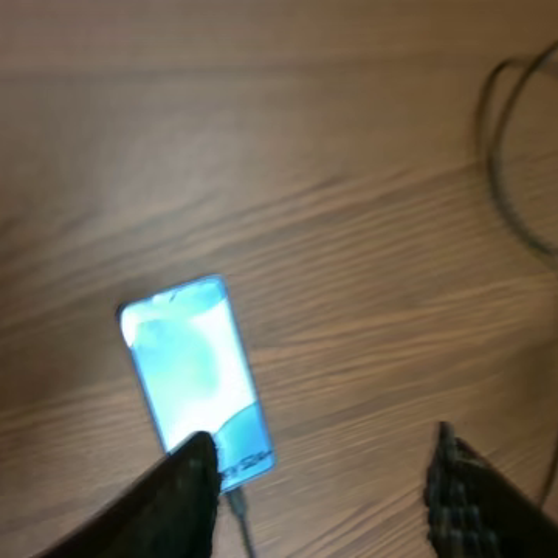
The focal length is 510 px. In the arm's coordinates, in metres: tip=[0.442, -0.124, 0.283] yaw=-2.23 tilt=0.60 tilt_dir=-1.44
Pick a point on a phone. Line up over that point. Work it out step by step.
Phone: pixel (177, 324)
Spot straight below the gripper: (153, 311)
Gap right in the image ~ 0.017 m
Gap up in the image ~ -0.010 m
Image right, in the arm's axes = (cos(yaw), sin(yaw)) = (cos(-2.23), sin(-2.23)) = (-0.612, -0.790)
Image up, in the arm's axes = (-sin(yaw), cos(yaw)) = (0.790, -0.612)
Move = gap right * image right + gap up * image up = 0.017 * (-0.612, -0.790) + (-0.010) * (0.790, -0.612) = (-0.018, -0.007) m
Goal = tip + move = (0.442, -0.124) + (-0.018, -0.007) = (0.424, -0.131) m
Distance to move = sqrt((-0.018)**2 + (-0.007)**2) = 0.019 m
Lined up to begin with (within 0.02 m)? 0.019 < 0.02, so yes
